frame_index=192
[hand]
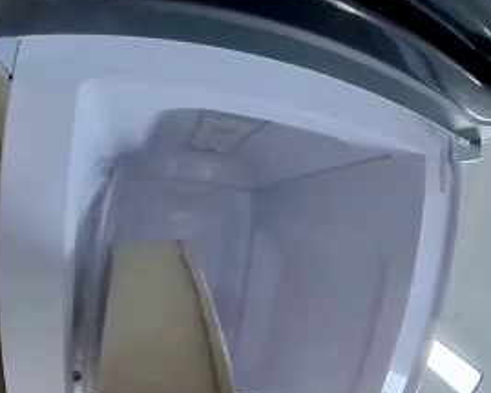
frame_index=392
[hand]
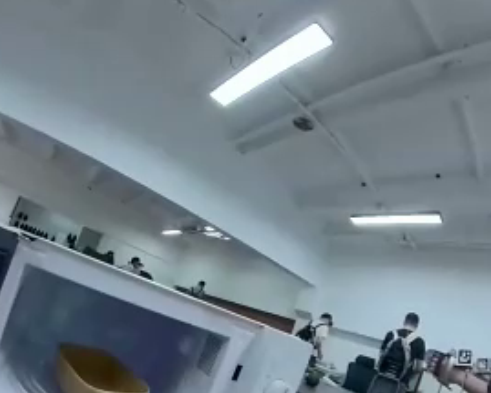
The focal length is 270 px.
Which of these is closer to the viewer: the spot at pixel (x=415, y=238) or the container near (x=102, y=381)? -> the container near (x=102, y=381)
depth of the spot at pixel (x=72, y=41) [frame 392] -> approximately 258.0 centimetres
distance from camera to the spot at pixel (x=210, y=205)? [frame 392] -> approximately 368.9 centimetres
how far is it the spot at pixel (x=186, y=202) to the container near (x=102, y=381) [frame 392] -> approximately 318.8 centimetres
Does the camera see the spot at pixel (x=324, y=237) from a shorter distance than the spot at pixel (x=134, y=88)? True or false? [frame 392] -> false
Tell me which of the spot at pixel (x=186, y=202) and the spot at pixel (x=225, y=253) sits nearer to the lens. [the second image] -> the spot at pixel (x=186, y=202)
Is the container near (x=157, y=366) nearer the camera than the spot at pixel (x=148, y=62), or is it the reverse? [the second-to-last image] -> the container near (x=157, y=366)
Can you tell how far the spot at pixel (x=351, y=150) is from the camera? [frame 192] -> approximately 18.3 centimetres
